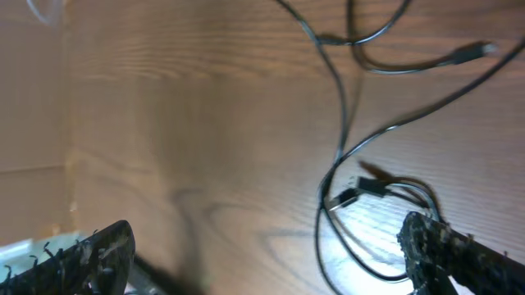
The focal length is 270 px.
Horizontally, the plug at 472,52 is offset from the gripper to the right.
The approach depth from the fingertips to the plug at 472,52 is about 0.159 m.
